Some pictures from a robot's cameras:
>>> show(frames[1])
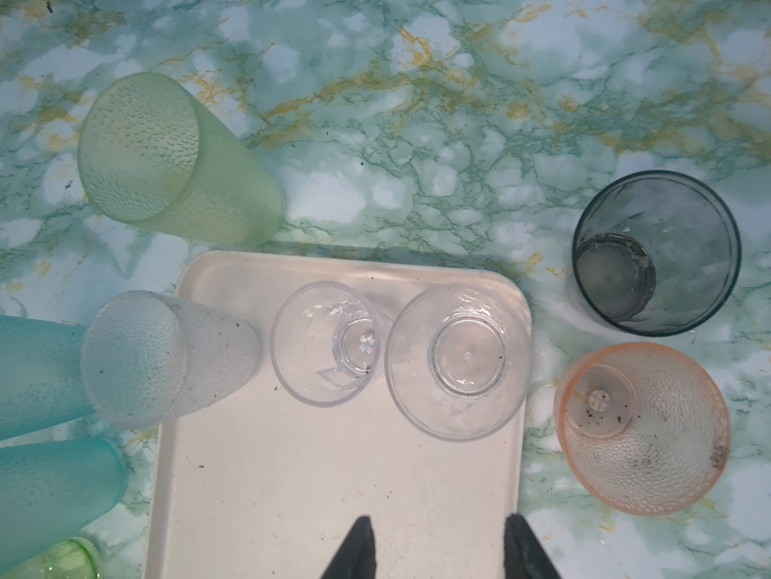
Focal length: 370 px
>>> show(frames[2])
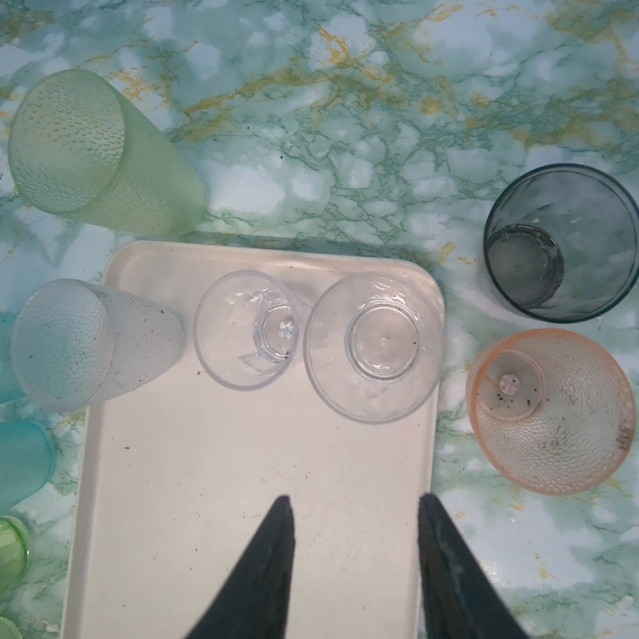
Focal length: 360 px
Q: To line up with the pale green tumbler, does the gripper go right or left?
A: Left.
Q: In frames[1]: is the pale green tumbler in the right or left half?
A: Left.
